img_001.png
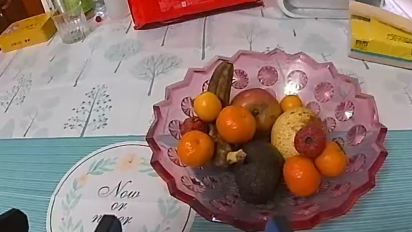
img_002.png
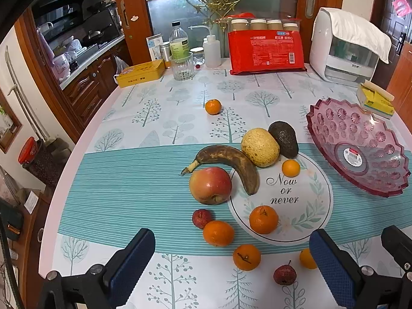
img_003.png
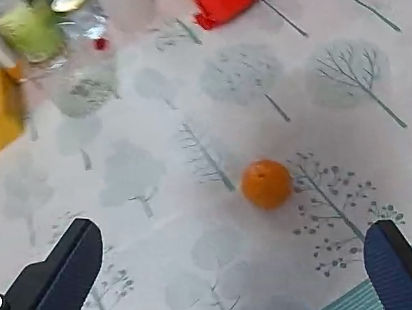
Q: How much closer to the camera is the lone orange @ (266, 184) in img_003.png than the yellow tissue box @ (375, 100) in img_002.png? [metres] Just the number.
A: 0.123
